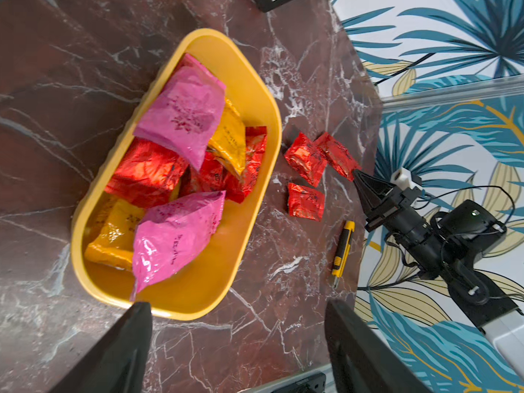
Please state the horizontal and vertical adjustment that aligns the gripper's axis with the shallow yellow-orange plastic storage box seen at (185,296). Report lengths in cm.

To line the gripper up with the shallow yellow-orange plastic storage box seen at (185,296) in its own frame, it should move 5.2 centimeters left and 13.0 centimeters down.

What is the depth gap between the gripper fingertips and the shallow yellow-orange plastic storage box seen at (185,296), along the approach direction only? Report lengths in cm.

The shallow yellow-orange plastic storage box seen at (185,296): 10.6 centimeters.

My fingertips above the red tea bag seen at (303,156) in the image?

No.

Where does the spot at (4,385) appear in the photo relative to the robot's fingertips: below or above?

In the photo, the spot at (4,385) is below the robot's fingertips.

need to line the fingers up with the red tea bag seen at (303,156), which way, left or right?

Right for the red tea bag seen at (303,156).

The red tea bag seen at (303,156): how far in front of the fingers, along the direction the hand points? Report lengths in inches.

13.2 inches in the pointing direction.

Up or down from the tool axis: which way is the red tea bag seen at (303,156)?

In the tool frame, the vertical direction toward the red tea bag seen at (303,156) is down.

